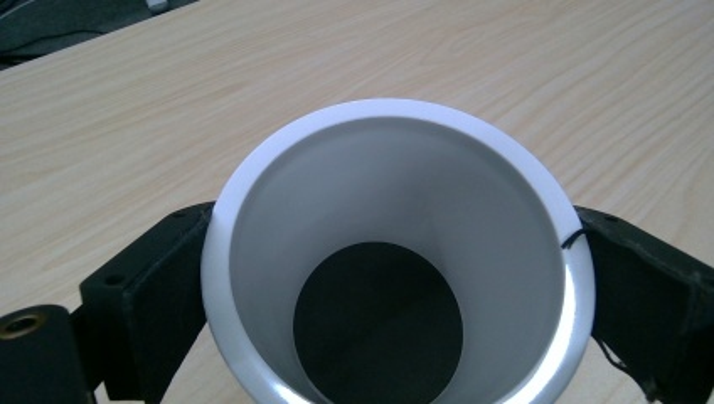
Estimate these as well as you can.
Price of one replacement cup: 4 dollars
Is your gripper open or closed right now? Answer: My gripper is open, with its black fingers apart on either side of the cup.
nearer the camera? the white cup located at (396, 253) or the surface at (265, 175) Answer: The surface at (265, 175).
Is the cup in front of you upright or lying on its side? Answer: Upright
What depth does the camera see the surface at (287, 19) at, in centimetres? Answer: 28.7 centimeters.
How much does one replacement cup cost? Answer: One replacement cup costs 4 dollars.
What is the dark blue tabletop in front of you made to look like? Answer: It's not dark blue; it's light wood-coloured.
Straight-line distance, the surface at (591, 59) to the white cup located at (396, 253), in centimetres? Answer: 22.4 centimeters.
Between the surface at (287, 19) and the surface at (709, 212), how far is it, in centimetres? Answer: 29.9 centimeters.
